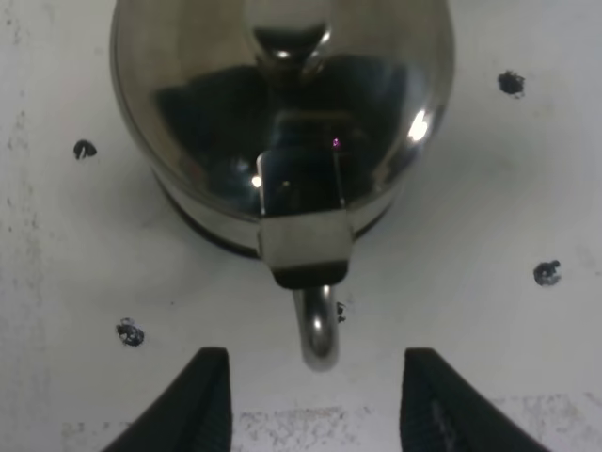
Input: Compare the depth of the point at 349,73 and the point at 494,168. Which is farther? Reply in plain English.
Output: Between the point at 349,73 and the point at 494,168, the more distant from the lens is the point at 494,168.
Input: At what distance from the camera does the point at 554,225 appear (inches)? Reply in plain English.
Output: The distance from the camera to the point at 554,225 is 8.5 inches.
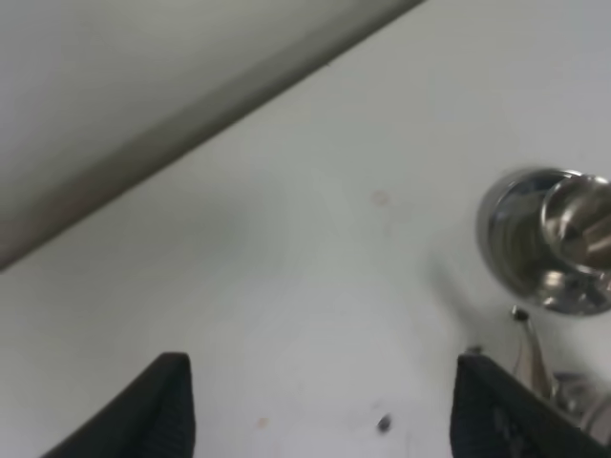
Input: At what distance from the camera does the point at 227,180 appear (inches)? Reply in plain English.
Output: The distance from the camera to the point at 227,180 is 14.9 inches.
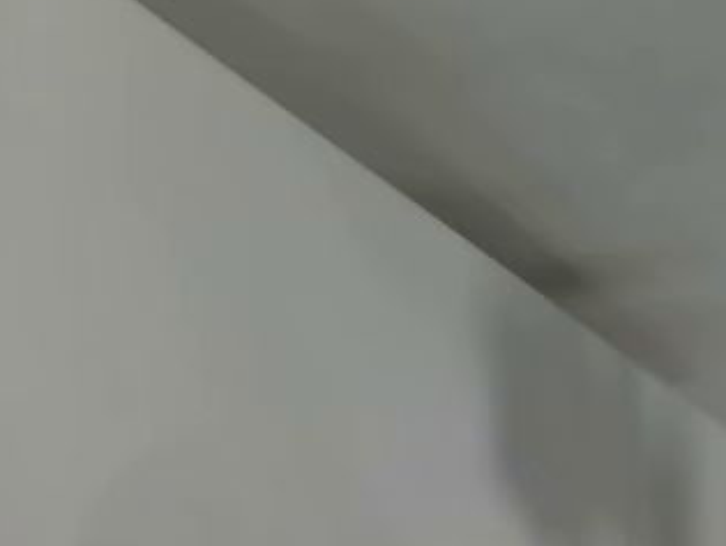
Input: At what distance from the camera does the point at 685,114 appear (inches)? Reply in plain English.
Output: The distance from the camera to the point at 685,114 is 19.6 inches.
